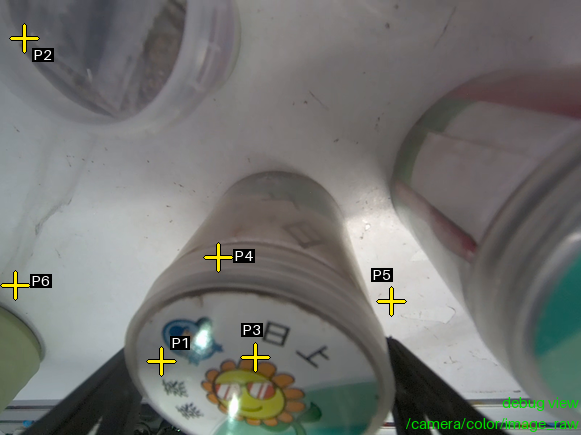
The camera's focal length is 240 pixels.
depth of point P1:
7.2 cm
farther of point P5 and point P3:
point P5
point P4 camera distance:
6.5 cm
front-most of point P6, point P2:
point P2
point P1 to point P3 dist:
3.0 cm
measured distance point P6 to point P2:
22.1 cm
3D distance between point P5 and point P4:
14.1 cm
